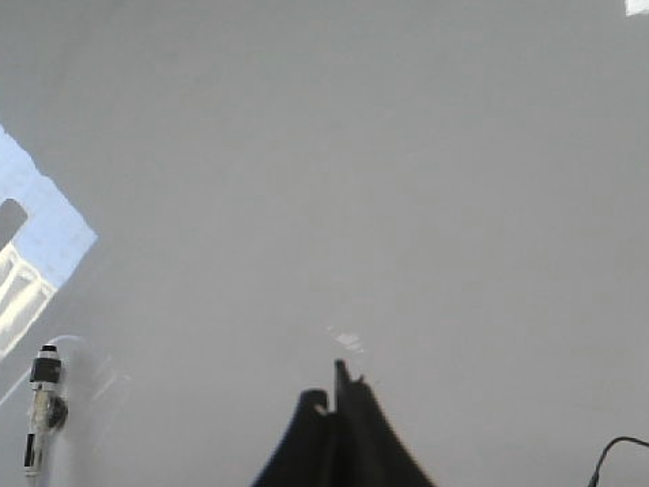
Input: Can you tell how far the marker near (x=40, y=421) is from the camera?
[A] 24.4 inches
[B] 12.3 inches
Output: [A] 24.4 inches
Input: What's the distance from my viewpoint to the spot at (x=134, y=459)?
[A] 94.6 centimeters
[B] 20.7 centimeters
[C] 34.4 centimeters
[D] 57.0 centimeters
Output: [D] 57.0 centimeters
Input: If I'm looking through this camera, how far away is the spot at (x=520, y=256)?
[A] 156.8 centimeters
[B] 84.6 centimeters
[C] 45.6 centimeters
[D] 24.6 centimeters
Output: [C] 45.6 centimeters
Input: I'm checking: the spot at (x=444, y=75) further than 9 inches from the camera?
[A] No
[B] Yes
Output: [B] Yes
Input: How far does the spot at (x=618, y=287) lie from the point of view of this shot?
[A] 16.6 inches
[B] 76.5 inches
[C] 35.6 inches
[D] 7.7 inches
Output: [A] 16.6 inches
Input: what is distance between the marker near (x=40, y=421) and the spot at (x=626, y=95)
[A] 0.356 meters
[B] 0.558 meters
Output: [B] 0.558 meters
